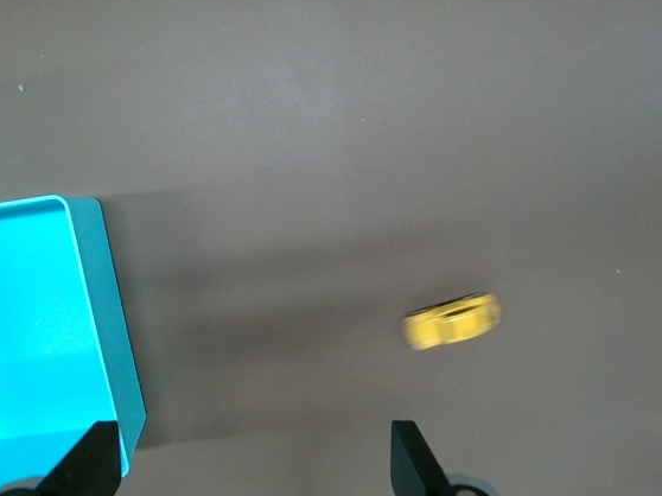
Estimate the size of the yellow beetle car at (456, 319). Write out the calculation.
Physical size: about 12.4 cm
Edges: (404, 335), (500, 307)
Size in the image = sqrt((500 - 404)^2 + (335 - 307)^2) = 100 px
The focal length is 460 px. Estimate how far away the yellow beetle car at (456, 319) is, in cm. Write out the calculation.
Distance from the camera = focal length * physical size / size in the image = 460 * 12.4 / 100 = 57.0 cm
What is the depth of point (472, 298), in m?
0.56
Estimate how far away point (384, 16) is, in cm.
50.4
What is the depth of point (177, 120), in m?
0.53
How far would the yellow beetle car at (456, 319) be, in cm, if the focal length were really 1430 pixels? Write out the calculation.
Distance from the camera = focal length * physical size / size in the image = 1430 * 12.4 / 100 = 177.3 cm
